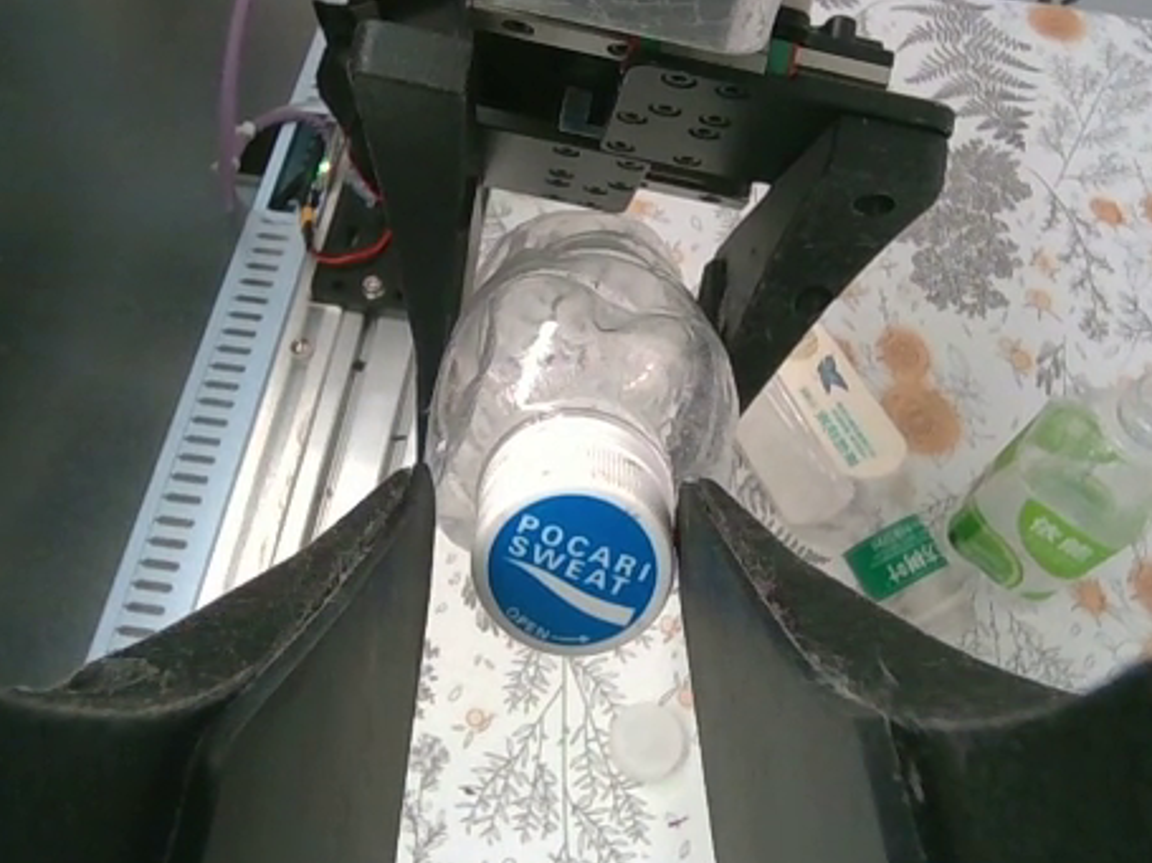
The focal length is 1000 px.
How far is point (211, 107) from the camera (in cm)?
62.1
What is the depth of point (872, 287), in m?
0.583
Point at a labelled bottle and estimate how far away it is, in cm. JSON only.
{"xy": [864, 489], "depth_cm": 45.4}
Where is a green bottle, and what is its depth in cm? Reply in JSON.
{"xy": [1054, 489], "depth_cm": 40.3}
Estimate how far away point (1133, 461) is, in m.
0.375
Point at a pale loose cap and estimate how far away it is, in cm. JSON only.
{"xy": [649, 737], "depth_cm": 44.3}
